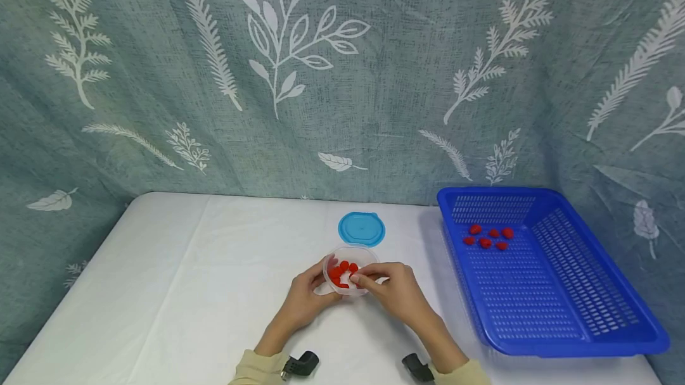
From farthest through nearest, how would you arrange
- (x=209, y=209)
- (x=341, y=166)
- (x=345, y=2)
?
(x=209, y=209) → (x=341, y=166) → (x=345, y=2)

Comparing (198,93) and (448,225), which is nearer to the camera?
(198,93)

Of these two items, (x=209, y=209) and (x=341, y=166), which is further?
(x=209, y=209)

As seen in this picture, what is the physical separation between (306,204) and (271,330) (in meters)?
0.33

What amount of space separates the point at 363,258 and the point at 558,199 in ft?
1.37

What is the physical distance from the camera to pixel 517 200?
673 millimetres

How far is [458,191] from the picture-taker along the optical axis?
0.65 m

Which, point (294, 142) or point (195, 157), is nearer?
point (294, 142)

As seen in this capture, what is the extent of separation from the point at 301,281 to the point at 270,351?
0.12 metres

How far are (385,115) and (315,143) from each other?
0.14 meters

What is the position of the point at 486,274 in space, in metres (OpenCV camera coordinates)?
(0.284, 0.180, 0.618)

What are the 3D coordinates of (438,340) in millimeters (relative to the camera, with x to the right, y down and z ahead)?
(129, 223, 423)

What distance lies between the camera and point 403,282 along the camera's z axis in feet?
1.52

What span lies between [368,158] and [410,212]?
19.7 centimetres

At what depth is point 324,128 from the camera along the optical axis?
0.55 metres

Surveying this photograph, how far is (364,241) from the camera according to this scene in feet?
2.19

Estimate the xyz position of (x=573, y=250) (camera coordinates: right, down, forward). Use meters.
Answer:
(0.439, 0.123, 0.600)

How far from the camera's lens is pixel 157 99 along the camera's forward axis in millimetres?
529

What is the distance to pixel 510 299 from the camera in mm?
581

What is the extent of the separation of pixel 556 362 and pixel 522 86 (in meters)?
0.50

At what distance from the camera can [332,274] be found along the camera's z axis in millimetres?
580

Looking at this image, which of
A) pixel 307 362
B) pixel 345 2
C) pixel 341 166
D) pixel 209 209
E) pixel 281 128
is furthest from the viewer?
pixel 209 209

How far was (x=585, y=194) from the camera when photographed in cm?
62.5
